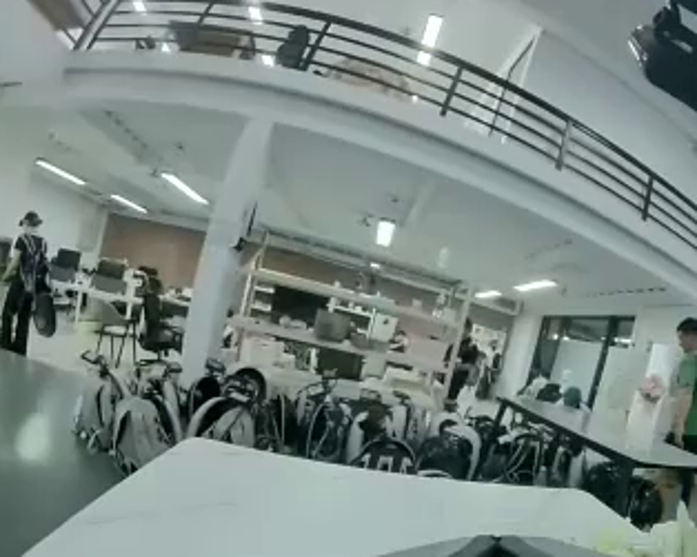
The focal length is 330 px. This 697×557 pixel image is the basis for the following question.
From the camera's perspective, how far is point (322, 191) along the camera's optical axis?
4464mm

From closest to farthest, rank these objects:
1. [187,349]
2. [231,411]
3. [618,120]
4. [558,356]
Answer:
[231,411] < [187,349] < [618,120] < [558,356]

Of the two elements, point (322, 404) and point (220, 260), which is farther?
point (220, 260)

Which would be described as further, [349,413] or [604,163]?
[604,163]

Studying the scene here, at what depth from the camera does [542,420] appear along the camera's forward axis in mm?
1272

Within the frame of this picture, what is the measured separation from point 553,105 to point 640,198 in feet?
4.772

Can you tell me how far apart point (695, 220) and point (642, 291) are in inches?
48.31

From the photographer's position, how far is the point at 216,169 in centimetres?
481.8

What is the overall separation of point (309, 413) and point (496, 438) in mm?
1324

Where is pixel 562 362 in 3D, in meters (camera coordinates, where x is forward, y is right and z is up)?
(4.877, 3.630, -1.345)

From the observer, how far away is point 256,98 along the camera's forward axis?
296.4 centimetres

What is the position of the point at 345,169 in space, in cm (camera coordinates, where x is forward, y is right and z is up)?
(358.1, -6.4, 108.1)

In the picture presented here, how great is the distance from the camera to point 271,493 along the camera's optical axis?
1.228ft

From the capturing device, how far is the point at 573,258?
135.12 inches

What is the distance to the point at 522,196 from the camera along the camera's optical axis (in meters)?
2.798

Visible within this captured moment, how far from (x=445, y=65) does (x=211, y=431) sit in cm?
363.7

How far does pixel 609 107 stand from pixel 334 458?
4609 millimetres

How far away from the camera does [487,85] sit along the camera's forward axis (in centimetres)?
334.3

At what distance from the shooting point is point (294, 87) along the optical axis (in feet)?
9.435

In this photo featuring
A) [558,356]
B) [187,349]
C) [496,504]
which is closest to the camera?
[496,504]

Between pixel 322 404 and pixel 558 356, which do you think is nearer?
pixel 322 404

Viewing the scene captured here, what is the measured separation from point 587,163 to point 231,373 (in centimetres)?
380.8

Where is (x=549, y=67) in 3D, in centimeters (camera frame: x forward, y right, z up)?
(329.8, 198.1, 257.7)
